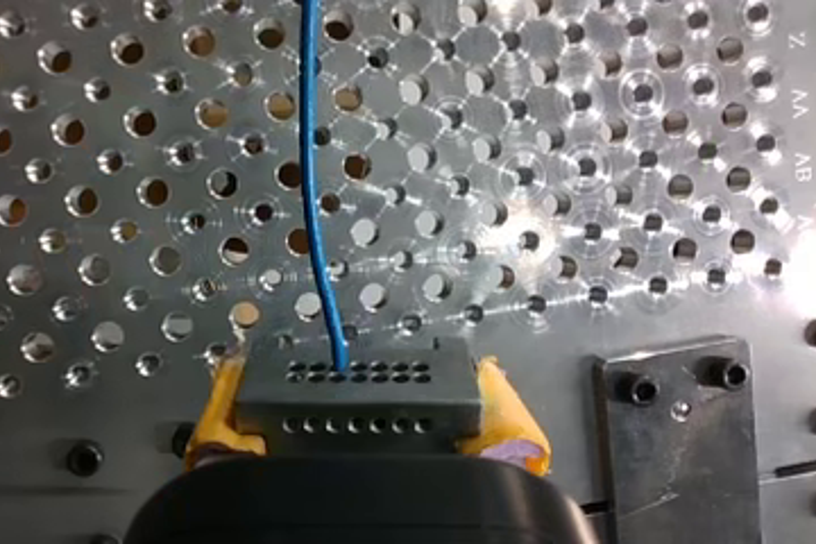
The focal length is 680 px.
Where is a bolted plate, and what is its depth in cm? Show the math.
Pixel: (672, 436)
Edge pixels: (602, 449), (753, 438)
Apparent size = sqrt((753 - 602)^2 + (449 - 438)^2) = 151 px
Physical size: about 5.0 cm
Depth = focal length * physical size / apparent size = 680 * 5.0 / 151 = 22.5 cm
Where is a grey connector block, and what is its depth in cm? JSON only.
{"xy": [359, 400], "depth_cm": 11.8}
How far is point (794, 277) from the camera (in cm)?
22.3
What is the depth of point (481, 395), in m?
0.119
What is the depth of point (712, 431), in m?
0.221
